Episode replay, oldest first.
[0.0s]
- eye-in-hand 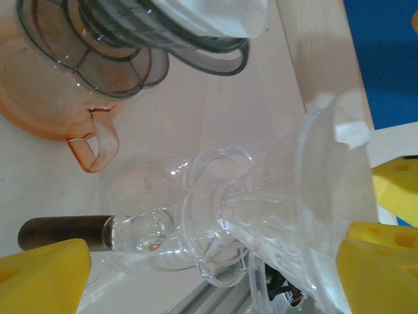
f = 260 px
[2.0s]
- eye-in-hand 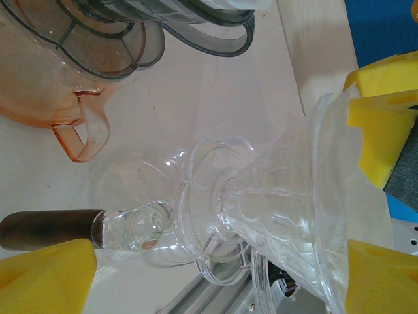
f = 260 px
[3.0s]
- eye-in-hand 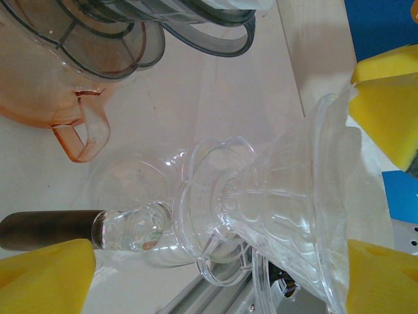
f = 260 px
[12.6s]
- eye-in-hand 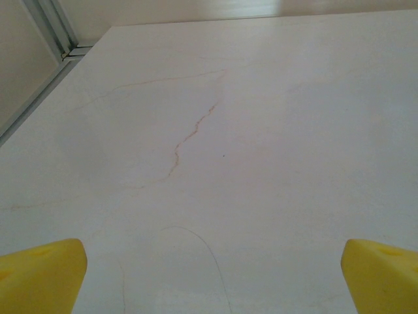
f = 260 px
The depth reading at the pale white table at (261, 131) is 23 cm.
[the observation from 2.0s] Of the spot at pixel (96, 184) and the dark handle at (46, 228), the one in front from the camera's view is the dark handle at (46, 228).
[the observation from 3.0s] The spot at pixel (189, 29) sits 15 cm from the camera.
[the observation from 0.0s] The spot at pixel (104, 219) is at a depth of 15 cm.
